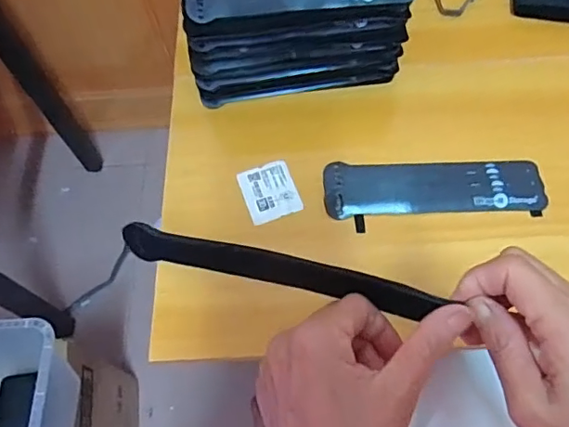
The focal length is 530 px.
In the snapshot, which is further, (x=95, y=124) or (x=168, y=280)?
(x=95, y=124)

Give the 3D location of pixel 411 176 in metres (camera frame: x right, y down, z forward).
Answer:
(0.122, -0.035, 0.502)

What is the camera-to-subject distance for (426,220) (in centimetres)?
48.1

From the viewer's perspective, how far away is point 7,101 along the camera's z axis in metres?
1.095

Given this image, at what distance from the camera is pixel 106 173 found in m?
1.165

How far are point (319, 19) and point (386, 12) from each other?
6.0 centimetres

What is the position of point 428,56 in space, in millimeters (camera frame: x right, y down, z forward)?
(162, -177, 586)

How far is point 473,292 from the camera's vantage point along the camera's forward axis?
25.9 centimetres

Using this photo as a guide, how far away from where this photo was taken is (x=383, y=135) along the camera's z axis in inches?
22.09

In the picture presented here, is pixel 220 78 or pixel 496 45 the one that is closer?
pixel 220 78

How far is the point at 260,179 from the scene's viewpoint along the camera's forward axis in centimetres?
51.1

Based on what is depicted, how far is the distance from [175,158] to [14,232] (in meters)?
0.758

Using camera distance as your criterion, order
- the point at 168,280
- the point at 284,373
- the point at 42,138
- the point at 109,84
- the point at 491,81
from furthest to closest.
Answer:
the point at 42,138
the point at 109,84
the point at 491,81
the point at 168,280
the point at 284,373

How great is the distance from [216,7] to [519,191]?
0.319 metres

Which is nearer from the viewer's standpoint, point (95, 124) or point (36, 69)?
point (36, 69)

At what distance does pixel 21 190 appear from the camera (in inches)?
45.13

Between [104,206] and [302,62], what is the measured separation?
2.529 ft

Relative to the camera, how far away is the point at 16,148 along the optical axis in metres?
1.133

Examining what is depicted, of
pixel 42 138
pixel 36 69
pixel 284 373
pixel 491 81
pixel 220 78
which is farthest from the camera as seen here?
pixel 42 138

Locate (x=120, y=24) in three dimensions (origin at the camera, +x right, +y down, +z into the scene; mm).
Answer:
(-283, -326, 917)

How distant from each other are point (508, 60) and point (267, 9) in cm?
28.5

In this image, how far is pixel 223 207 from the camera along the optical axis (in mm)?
503

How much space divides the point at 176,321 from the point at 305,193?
0.541 feet
